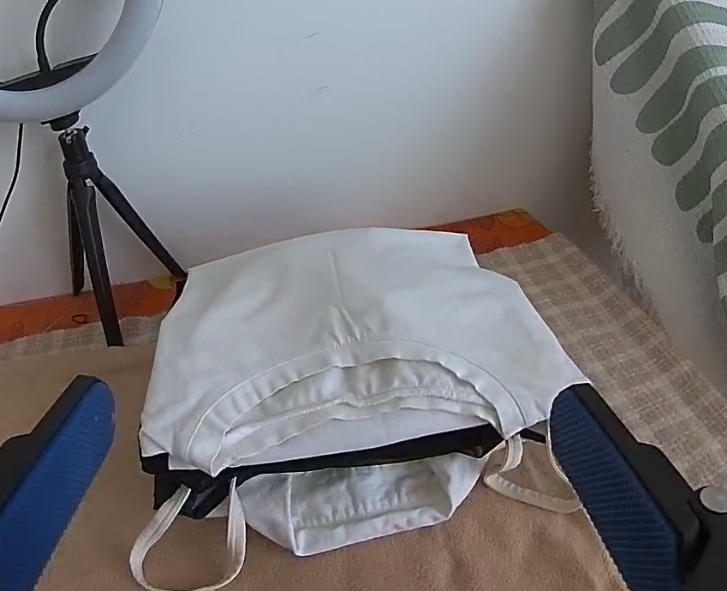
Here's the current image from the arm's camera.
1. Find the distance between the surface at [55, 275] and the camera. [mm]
523 millimetres.
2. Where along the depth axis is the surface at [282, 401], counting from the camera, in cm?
29.8 centimetres.
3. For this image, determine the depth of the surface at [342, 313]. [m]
0.337 metres.
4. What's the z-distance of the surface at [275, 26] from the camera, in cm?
44.3 centimetres.
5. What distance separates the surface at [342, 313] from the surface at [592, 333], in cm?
24.8 centimetres.
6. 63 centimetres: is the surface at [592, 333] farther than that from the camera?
No.
